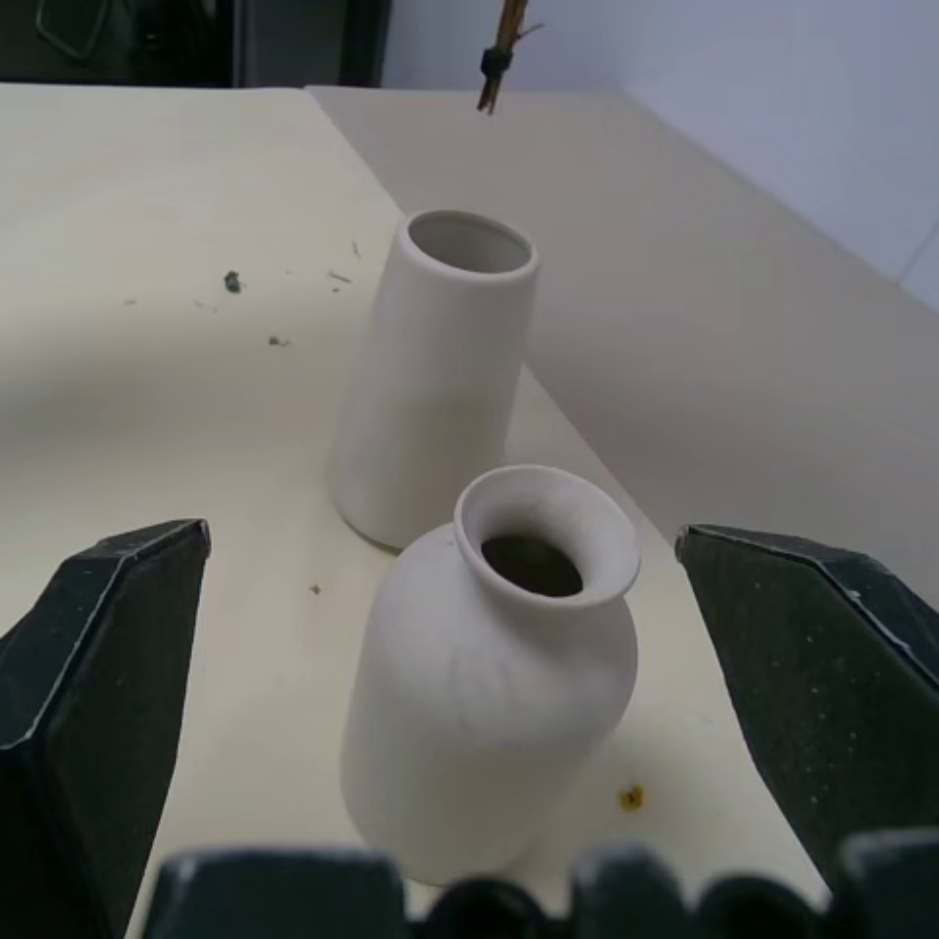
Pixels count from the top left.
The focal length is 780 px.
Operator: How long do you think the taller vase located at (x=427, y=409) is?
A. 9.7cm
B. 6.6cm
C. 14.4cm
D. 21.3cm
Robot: C. 14.4cm
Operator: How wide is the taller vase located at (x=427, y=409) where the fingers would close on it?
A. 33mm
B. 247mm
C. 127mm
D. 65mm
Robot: D. 65mm
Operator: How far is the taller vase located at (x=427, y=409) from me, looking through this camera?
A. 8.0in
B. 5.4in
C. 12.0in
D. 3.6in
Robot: C. 12.0in
